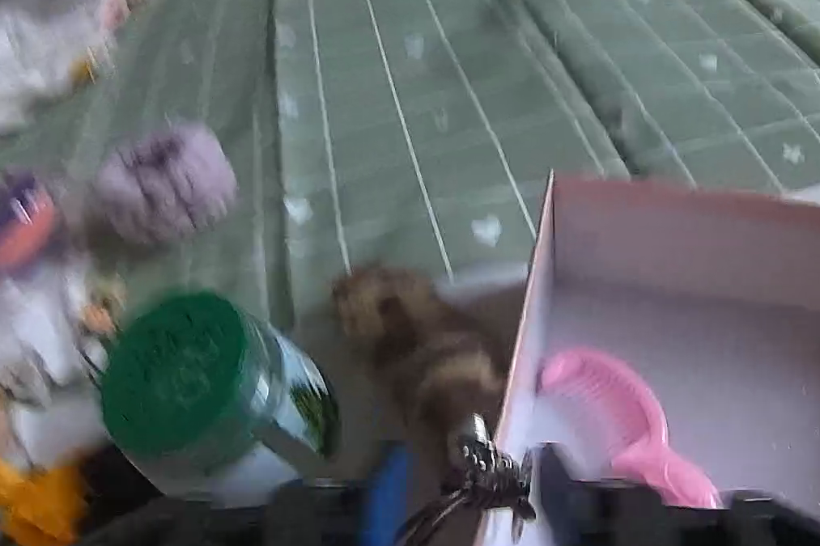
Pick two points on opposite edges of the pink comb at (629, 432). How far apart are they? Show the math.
Physical size ~ 2.8 cm
Edges: (606, 453), (661, 406)
Size in pixels = sqrt((661 - 606)**2 + (453 - 406)**2) = 72 px
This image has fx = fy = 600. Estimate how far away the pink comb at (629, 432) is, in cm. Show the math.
Distance = focal length * physical size / size in pixels = 600 * 2.8 / 72 = 23.3 cm
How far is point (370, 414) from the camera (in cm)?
24.4
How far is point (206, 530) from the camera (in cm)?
7.3
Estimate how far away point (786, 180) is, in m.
0.292
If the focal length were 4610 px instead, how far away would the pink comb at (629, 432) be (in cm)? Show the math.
Distance = focal length * physical size / size in pixels = 4610 * 2.8 / 72 = 179.3 cm
